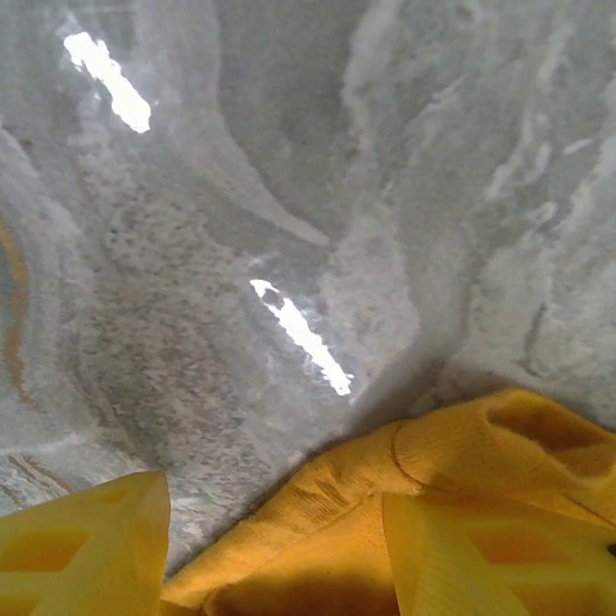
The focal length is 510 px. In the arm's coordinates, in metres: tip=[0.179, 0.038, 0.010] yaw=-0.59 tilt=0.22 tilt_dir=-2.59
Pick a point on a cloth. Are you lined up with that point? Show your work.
Cloth: pixel (307, 555)
Spot straight below the gripper: (273, 498)
Gap right in the picture ≈ 0.007 m
Gap up in the picture ≈ -0.021 m
Picture right, in the arm's axes = (cos(yaw), sin(yaw)) = (cos(-0.59), sin(-0.59)) = (0.831, -0.556)
Picture up, in the arm's axes = (-sin(yaw), cos(yaw)) = (0.556, 0.831)
Move = gap right × picture right + gap up × picture up = 0.007 × (0.831, -0.556) + (-0.021) × (0.556, 0.831) = (-0.006, -0.021) m
New position = tip + move = (0.179, 0.038) + (-0.006, -0.021) = (0.173, 0.017) m
Distance to move = √((-0.006)² + (-0.021)²) = 0.022 m
Lined up (within 0.02 m)? 0.022 ≥ 0.02, so no
